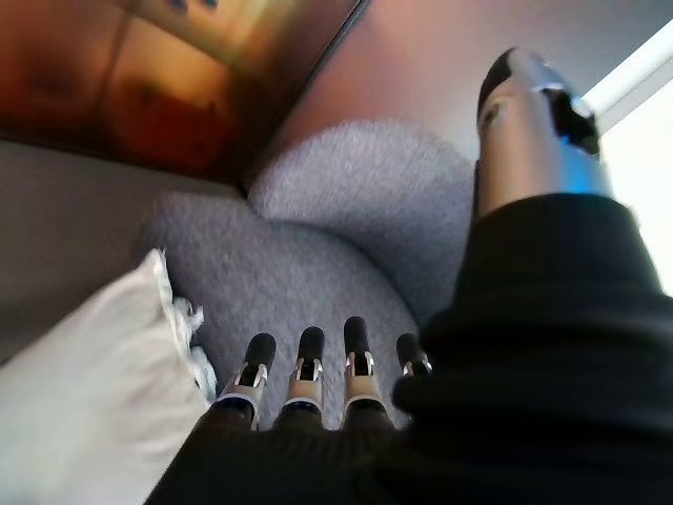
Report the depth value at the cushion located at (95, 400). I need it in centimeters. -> 30.7 cm
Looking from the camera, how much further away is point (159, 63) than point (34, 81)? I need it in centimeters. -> 11.2 cm
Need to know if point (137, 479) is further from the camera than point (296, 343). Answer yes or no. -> no
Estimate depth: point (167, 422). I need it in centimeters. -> 30.6 cm
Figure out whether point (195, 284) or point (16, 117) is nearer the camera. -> point (195, 284)
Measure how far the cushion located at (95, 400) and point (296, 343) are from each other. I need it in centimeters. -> 21.3 cm
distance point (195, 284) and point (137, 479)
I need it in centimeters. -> 20.5 cm
